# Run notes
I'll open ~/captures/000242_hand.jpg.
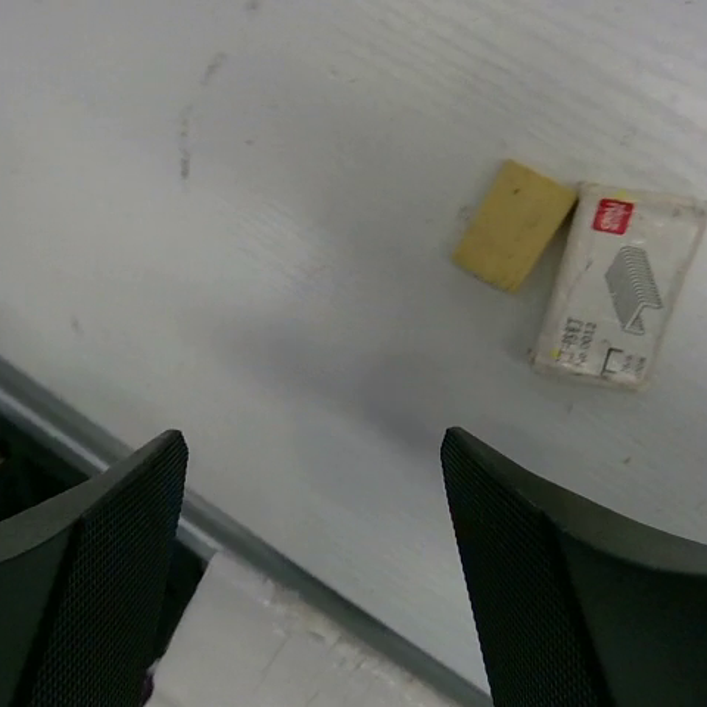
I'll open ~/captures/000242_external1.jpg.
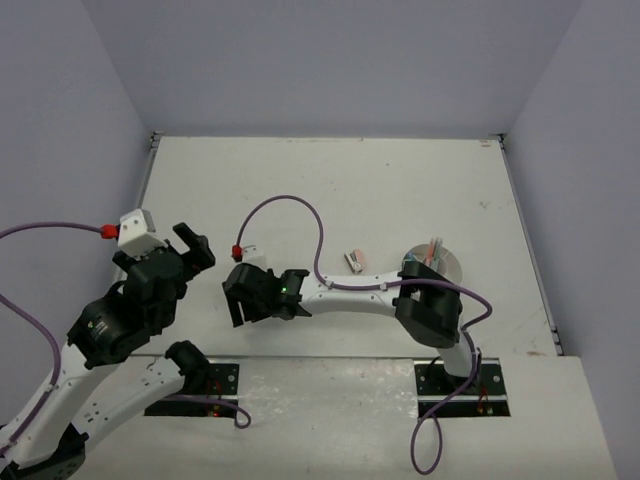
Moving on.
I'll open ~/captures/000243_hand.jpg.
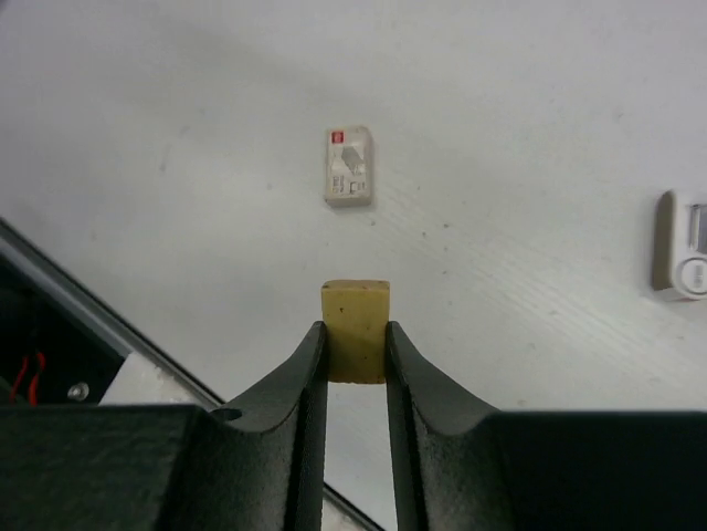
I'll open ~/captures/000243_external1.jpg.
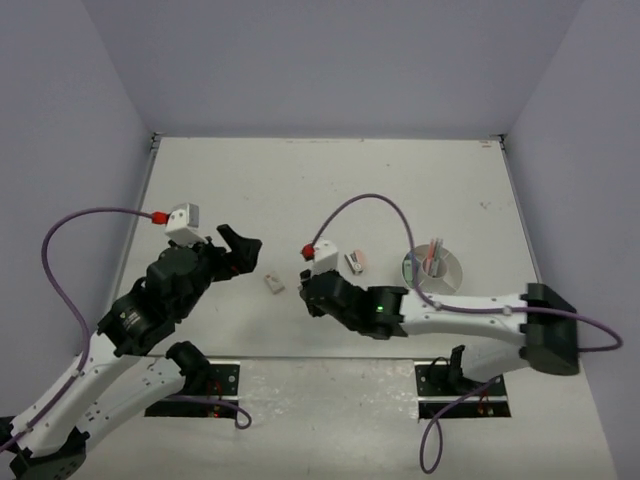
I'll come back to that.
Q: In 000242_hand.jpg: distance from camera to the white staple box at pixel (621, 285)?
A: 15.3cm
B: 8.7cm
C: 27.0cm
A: A
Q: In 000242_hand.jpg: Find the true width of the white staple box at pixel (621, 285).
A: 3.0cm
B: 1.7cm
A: A
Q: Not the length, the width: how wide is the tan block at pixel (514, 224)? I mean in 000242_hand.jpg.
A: 2.1cm
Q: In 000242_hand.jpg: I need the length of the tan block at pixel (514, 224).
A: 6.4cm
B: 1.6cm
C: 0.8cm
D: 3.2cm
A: D
